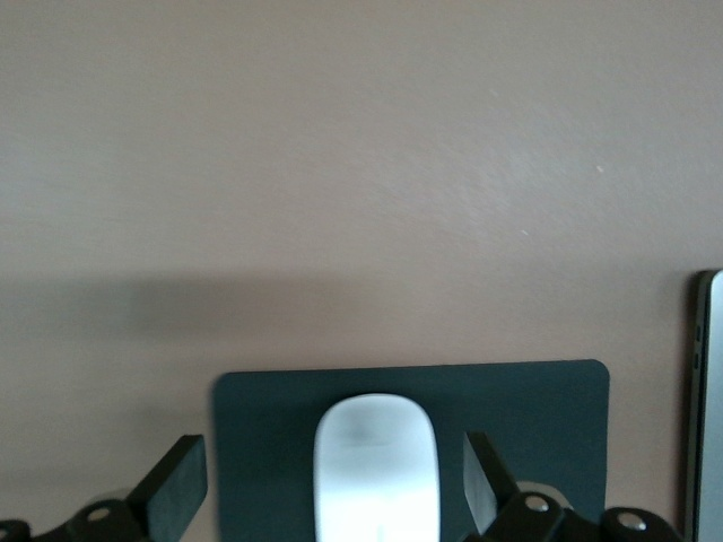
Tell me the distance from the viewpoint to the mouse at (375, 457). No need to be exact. Roughly 209 millimetres.
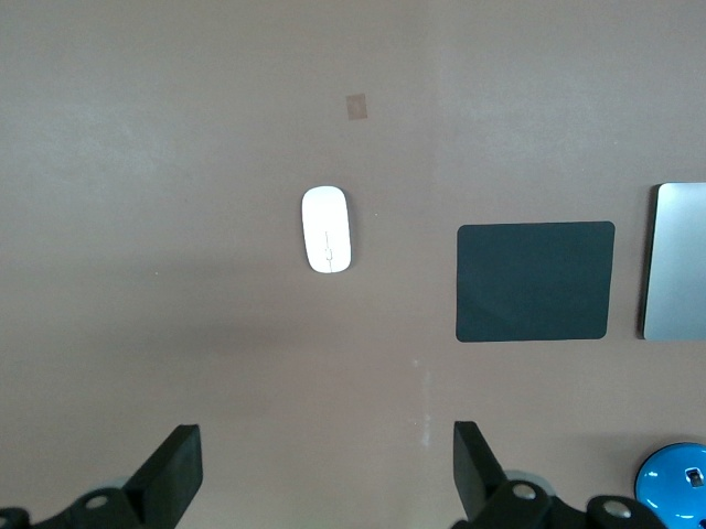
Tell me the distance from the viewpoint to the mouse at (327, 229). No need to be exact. Roughly 549 millimetres.
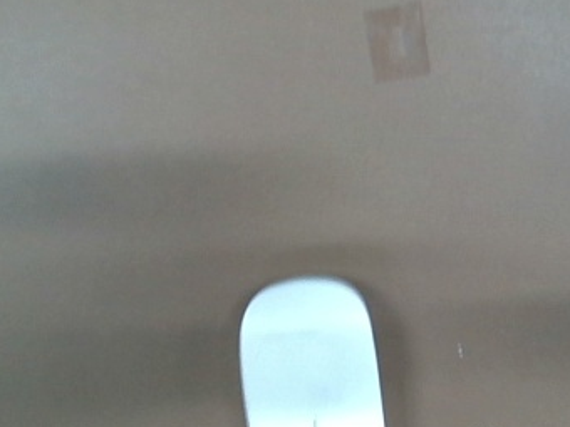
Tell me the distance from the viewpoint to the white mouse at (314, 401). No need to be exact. Roughly 281 millimetres.
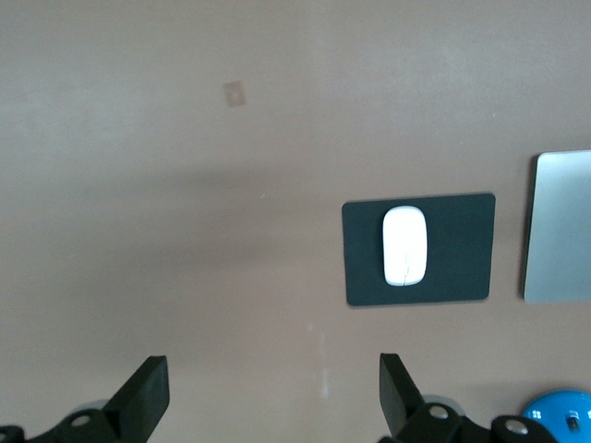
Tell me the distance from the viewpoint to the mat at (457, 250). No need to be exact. Roughly 500 millimetres.
